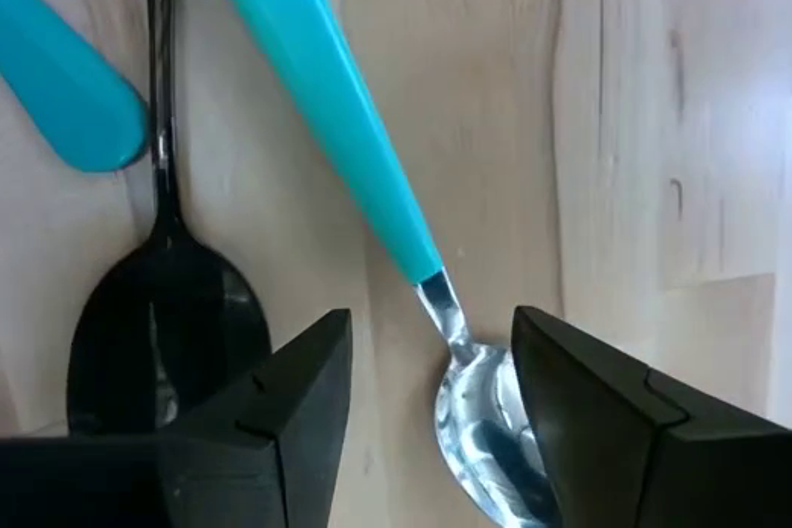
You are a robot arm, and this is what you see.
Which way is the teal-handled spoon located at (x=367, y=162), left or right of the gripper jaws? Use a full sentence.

Measured against the claw, the teal-handled spoon located at (x=367, y=162) lies left.

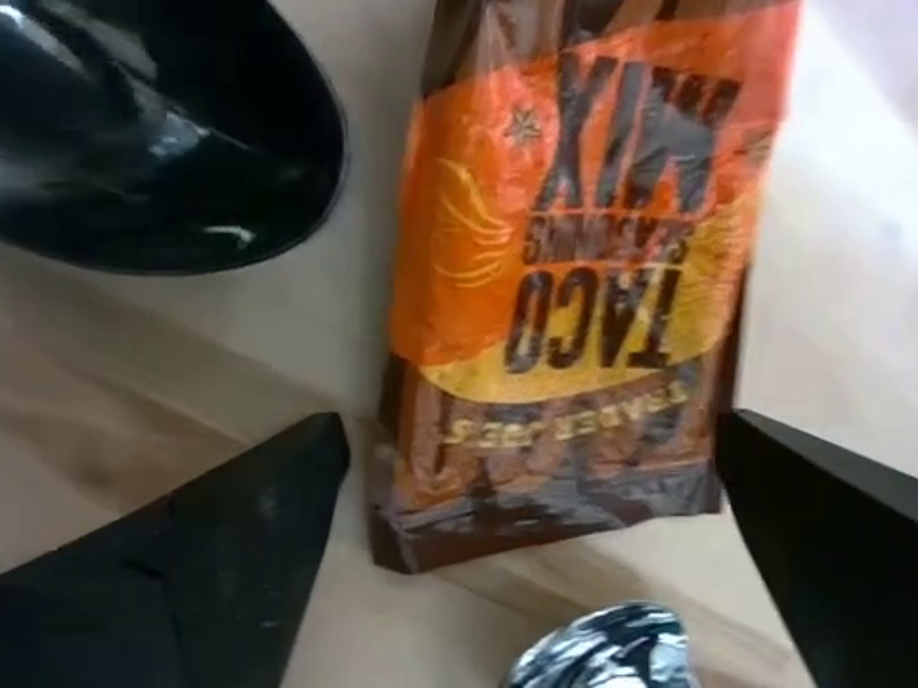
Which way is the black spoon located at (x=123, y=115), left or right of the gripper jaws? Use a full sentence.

Measured against the claw, the black spoon located at (x=123, y=115) lies left.

